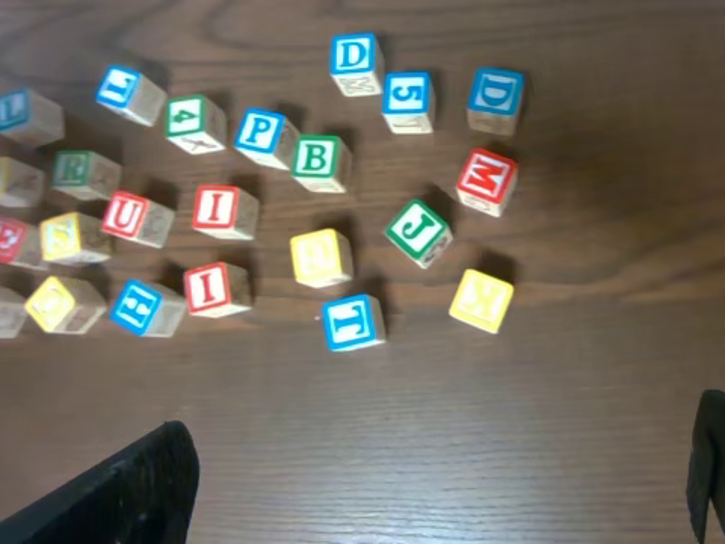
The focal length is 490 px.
If the gripper heads right from where it is now, is it moving toward the green-edged cube at (x=323, y=157)? True or false?
False

Holding the gripper in place, does the yellow-faced cube at (x=320, y=248) have to shift left to align with it horizontally? True or false?
False

Which vertical direction in the image is the green-edged cube at (x=323, y=157) from the yellow-faced cube at (x=320, y=248)? Answer up or down.
Up

